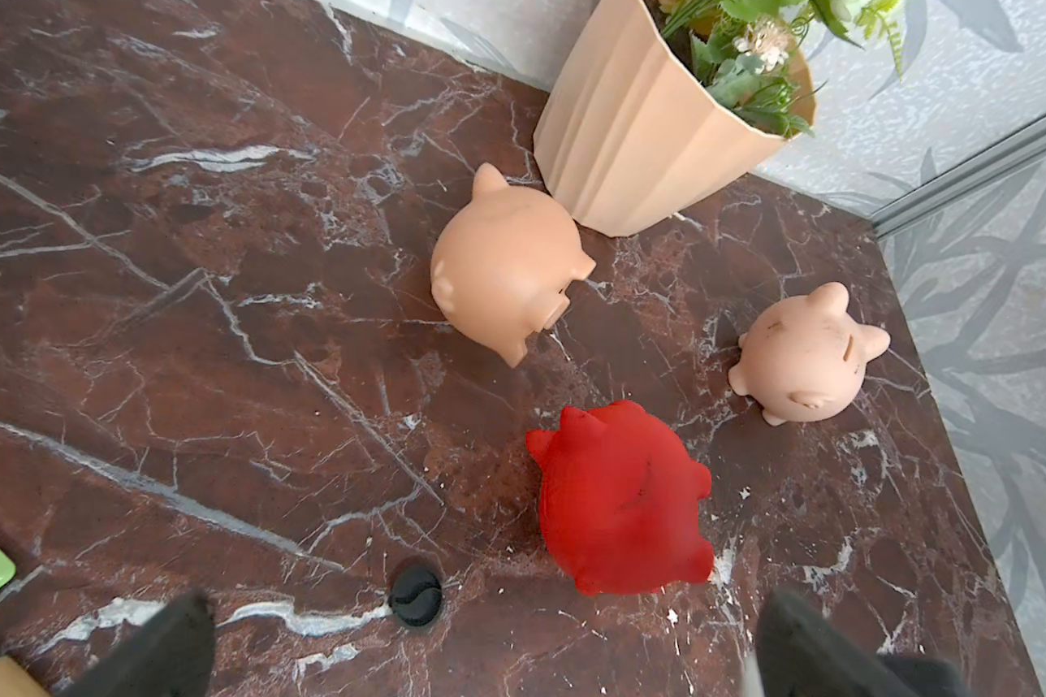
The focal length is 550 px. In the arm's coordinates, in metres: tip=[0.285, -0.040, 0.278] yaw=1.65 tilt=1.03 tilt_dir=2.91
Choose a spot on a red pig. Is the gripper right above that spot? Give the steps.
Red pig: pixel (620, 501)
Spot straight below the gripper: (264, 622)
Error right in the picture ≈ 0.182 m
Error up in the picture ≈ 0.061 m
Picture right, in the arm's axes = (cos(yaw), sin(yaw)) = (cos(1.65), sin(1.65)) = (-0.079, 0.997)
Picture up, in the arm's axes = (-sin(yaw), cos(yaw)) = (-0.997, -0.079)
Move = error right × picture right + error up × picture up = 0.182 × (-0.079, 0.997) + 0.061 × (-0.997, -0.079) = (-0.075, 0.177) m
Target = tip + move = (0.285, -0.040) + (-0.075, 0.177) = (0.210, 0.137) m
Distance to move = √((-0.075)² + 0.177²) = 0.192 m
Lined up (within 0.02 m)? 0.192 ≥ 0.02, so no
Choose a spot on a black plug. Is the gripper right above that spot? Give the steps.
Black plug: pixel (415, 591)
Spot straight below the gripper: (264, 622)
Error right in the picture ≈ 0.088 m
Error up in the picture ≈ 0.016 m
Picture right, in the arm's axes = (cos(yaw), sin(yaw)) = (cos(1.65), sin(1.65)) = (-0.079, 0.997)
Picture up, in the arm's axes = (-sin(yaw), cos(yaw)) = (-0.997, -0.079)
Move = error right × picture right + error up × picture up = 0.088 × (-0.079, 0.997) + 0.016 × (-0.997, -0.079) = (-0.023, 0.086) m
Target = tip + move = (0.285, -0.040) + (-0.023, 0.086) = (0.262, 0.046) m
Distance to move = √((-0.023)² + 0.086²) = 0.089 m
Lined up (within 0.02 m)? 0.089 ≥ 0.02, so no
